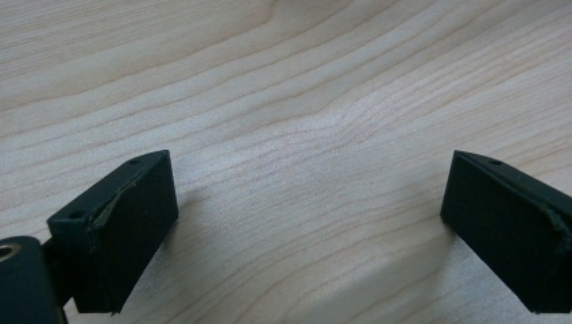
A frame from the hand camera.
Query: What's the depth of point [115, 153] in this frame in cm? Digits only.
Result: 13.7
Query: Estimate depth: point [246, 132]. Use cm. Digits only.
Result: 14.3
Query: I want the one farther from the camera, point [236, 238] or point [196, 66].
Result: point [196, 66]
